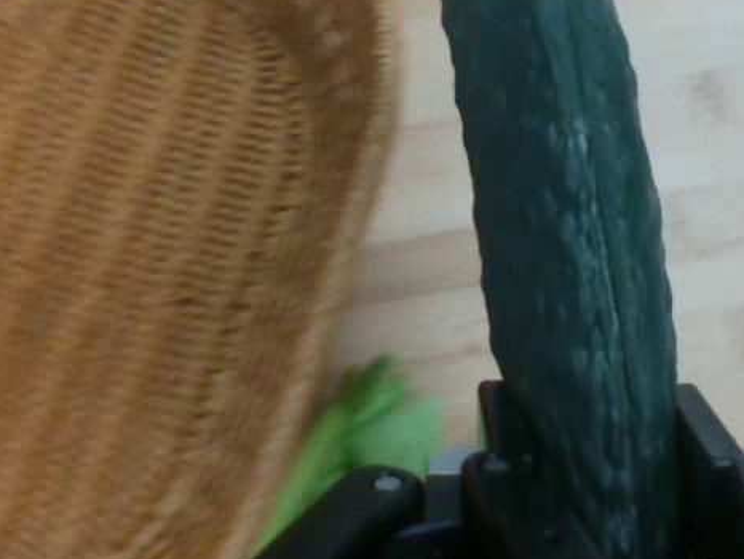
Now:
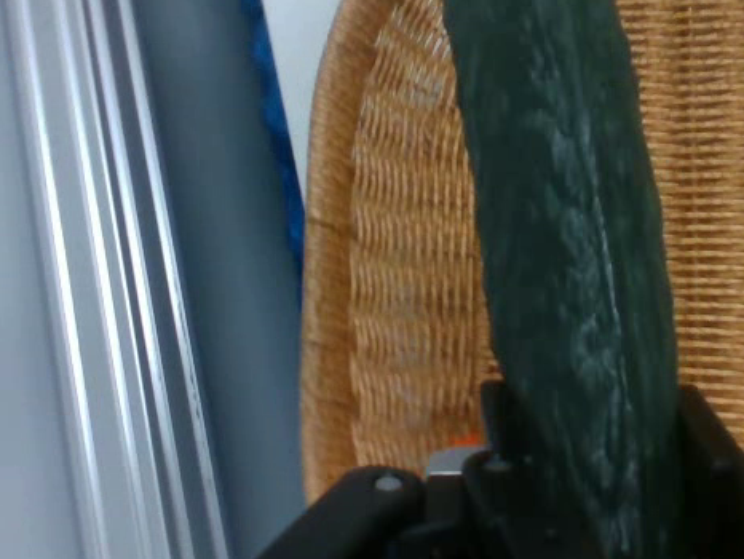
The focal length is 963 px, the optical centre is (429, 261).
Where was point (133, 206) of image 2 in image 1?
out of view
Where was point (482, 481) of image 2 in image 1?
on the gripper
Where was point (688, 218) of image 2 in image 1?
[73, 212]
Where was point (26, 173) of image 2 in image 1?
out of view
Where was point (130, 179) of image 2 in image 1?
out of view
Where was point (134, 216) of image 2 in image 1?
out of view
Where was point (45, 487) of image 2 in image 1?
out of view
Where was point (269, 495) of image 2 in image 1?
out of view
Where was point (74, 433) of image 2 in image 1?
out of view
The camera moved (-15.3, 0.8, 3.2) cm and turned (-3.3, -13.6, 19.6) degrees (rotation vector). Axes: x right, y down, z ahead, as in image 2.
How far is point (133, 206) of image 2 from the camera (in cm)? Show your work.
Same point in image 1: out of view, so can't triangulate
Depth ≈ 59.3 cm
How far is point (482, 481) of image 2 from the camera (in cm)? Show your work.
Same point in image 1: it moves with the camera, so can't triangulate
Depth ≈ 13.2 cm
